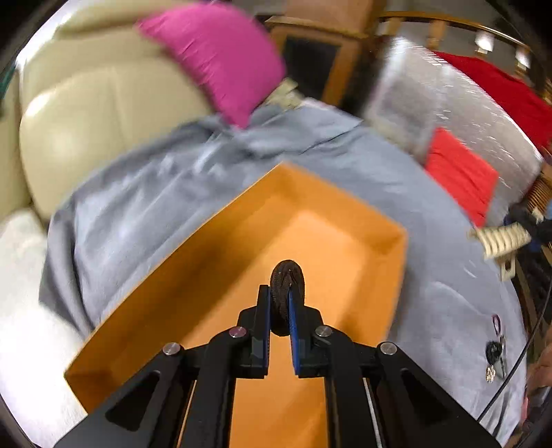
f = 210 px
<question>What is the distance between the pink cushion at (220, 58) and the grey cloth at (145, 192), measured point to point, in centimetres? A rough figure will do. Just the number.</question>
<answer>32</answer>
<question>is the pink cushion at (220, 58) further away than 20 centimetres from cam
Answer yes or no.</question>
<answer>Yes.</answer>
<question>Camera-to-open orange box at (241, 220) range, in centimetres? A rough figure will do. Just the number.</question>
<answer>27</answer>
<question>How much distance lies between the open orange box at (241, 220) and the point at (108, 148), point to point, in centimetres? A rough figure will do. Just the number.</question>
<answer>30</answer>
